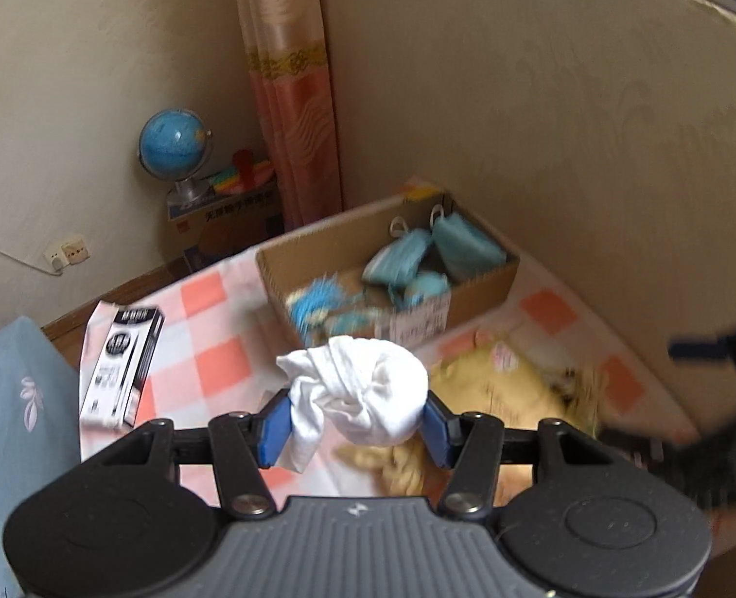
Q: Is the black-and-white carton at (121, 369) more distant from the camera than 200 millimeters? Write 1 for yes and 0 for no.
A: 1
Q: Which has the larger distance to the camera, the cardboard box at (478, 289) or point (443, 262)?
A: That's point (443, 262).
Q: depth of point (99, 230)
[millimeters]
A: I'd estimate 966 millimeters.
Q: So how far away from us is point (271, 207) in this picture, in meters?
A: That's 1.010 meters.
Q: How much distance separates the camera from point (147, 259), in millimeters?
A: I'd estimate 1127 millimeters.
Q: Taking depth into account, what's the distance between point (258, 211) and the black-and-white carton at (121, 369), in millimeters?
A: The distance is about 763 millimeters.
